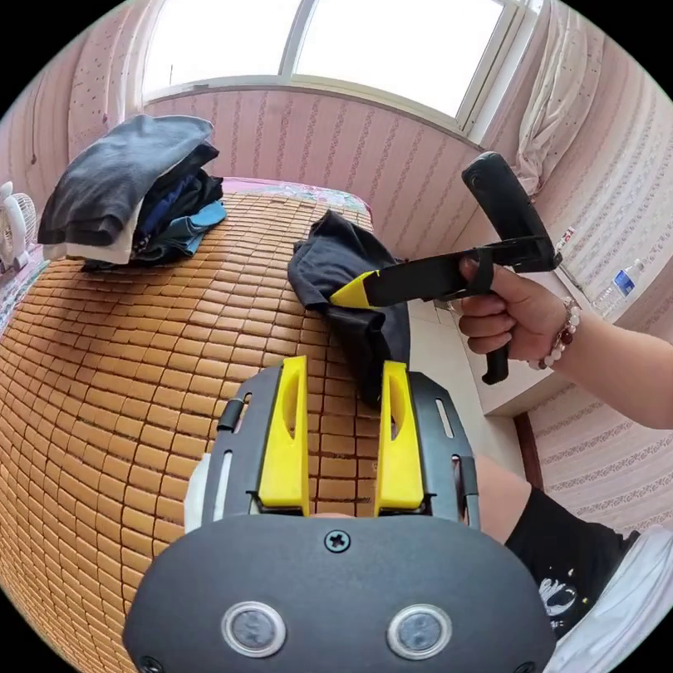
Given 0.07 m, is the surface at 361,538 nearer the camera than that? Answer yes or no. Yes.
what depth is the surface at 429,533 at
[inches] 1.6 in.
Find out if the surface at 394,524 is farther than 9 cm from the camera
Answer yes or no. No.
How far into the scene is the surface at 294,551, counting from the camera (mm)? 38 mm.
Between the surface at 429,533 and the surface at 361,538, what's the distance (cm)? 1.7 cm.
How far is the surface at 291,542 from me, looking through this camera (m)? 0.040 m.
